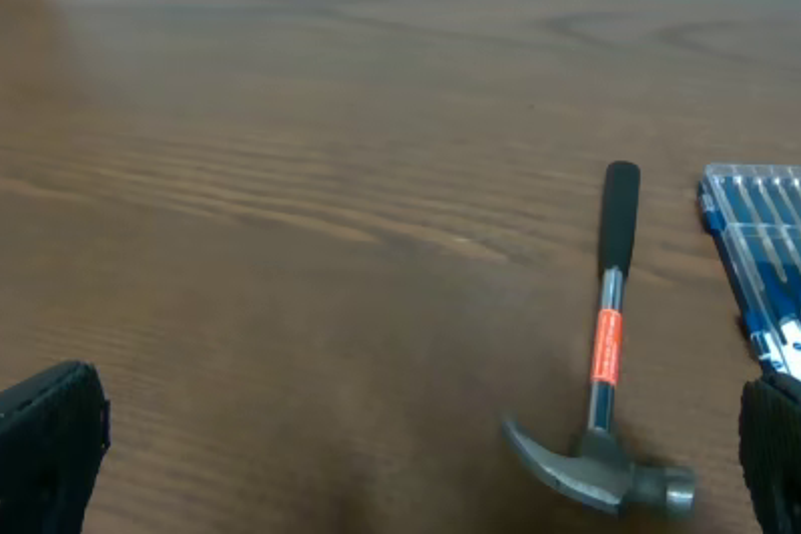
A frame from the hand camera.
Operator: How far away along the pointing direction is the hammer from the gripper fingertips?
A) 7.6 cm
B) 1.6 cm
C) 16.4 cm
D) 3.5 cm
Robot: A) 7.6 cm
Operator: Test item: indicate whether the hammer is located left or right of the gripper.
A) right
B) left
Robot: A) right
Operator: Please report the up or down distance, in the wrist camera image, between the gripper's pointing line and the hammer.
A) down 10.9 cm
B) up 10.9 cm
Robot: A) down 10.9 cm
